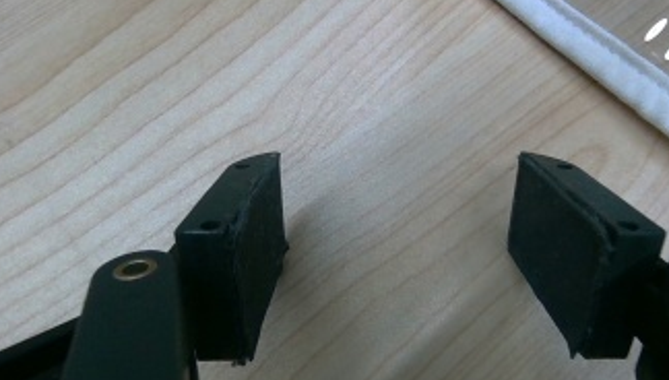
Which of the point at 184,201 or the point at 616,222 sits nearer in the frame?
the point at 616,222

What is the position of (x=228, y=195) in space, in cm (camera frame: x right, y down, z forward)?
(-1.8, 0.1, 7.8)

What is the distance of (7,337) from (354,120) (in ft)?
0.311

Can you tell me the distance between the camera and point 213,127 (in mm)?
120

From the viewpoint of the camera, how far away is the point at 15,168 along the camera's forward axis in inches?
4.74

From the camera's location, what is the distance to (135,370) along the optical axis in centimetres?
5.1

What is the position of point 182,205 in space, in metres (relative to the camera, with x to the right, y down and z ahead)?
(-0.037, 0.004, 0.113)

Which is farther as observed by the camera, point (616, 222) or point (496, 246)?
point (496, 246)

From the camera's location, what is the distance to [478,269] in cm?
10.1

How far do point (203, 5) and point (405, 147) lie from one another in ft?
0.241

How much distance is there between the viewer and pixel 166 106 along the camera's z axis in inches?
4.86

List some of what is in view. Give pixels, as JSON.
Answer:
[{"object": "clear white-edged plastic pouch", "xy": [655, 89]}]

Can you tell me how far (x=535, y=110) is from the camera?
11.4 centimetres

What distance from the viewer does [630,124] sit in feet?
0.361

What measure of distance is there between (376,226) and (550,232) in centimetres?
4.1

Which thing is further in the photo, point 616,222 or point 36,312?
point 36,312

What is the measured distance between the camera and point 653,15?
4.73 inches
